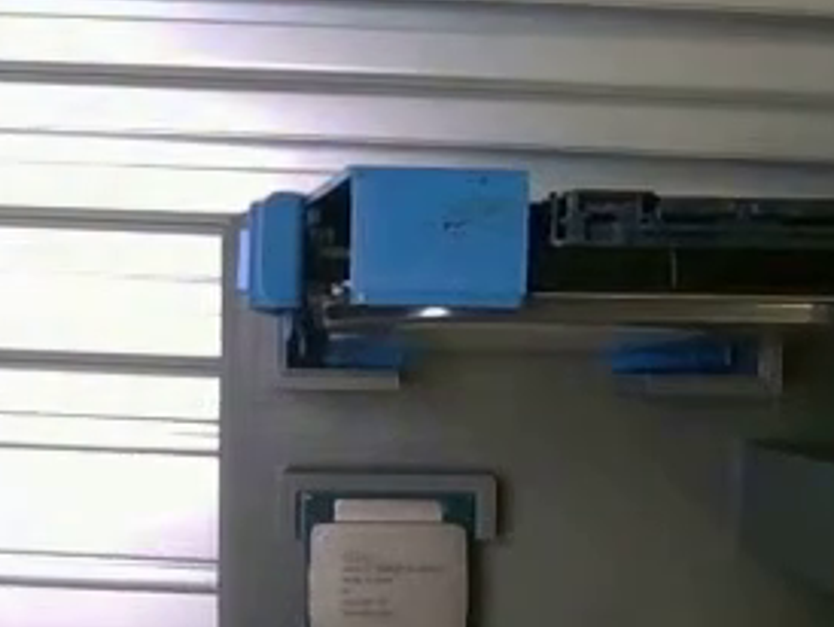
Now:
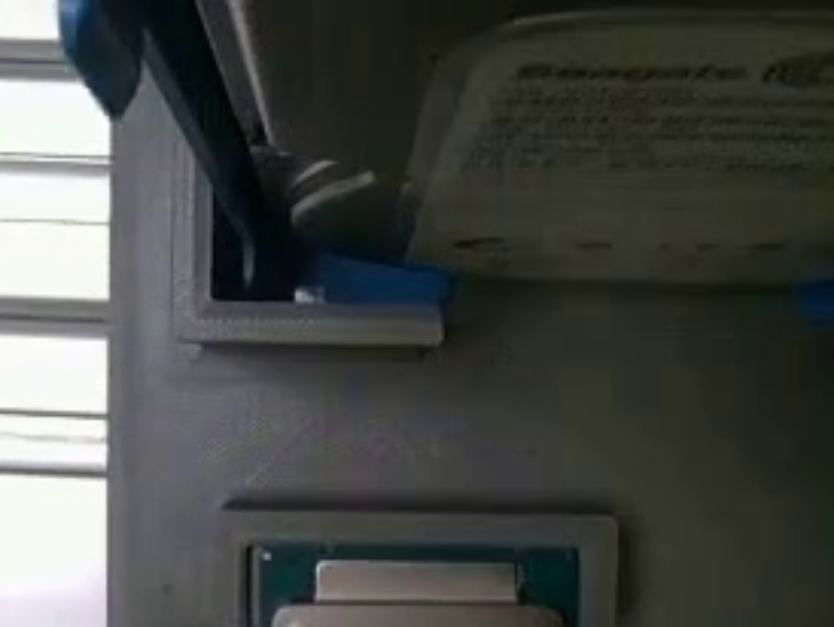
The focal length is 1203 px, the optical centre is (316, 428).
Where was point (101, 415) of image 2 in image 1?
[214, 421]
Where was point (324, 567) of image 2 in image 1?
[339, 503]
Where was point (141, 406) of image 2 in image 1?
[241, 419]
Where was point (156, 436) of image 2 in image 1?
[248, 434]
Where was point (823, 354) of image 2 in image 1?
[610, 388]
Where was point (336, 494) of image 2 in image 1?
[345, 465]
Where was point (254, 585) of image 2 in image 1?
[301, 513]
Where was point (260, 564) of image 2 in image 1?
[304, 502]
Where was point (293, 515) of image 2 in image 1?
[322, 476]
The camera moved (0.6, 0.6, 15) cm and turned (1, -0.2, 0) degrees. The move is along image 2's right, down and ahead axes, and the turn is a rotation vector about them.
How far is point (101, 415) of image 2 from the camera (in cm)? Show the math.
Same point in image 1: (214, 421)
Lens distortion: small
Without the rotation = (214, 421) rotated by (-1, 0.2, 0) degrees = (218, 442)
Parallax in x = 218 - 101 = 117 px
Pixels from centre = 218 - 316 = -98 px
Depth = (focal length * move right - pixels from centre * move ahead) / parallax = (1203 * 0.6 - (-98) * 15) / 117 = (721.8 - (-1470)) / 117 = 2191.8 / 117 = 18.7 cm
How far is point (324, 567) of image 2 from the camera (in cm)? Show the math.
Same point in image 1: (339, 503)
Lens distortion: small
Without the rotation = (339, 503) rotated by (-1, 0.2, 0) degrees = (343, 524)
Parallax in y = 524 - 567 = -43 px
Pixels from centre = 524 - 428 = 96 px
Depth = (focal length * move down - pixels from centre * move ahead) / parallax = (1203 * 0.6 - 96 * 15) / (-43) = (721.8 - 1440) / (-43) = -718.2 / (-43) = 16.7 cm
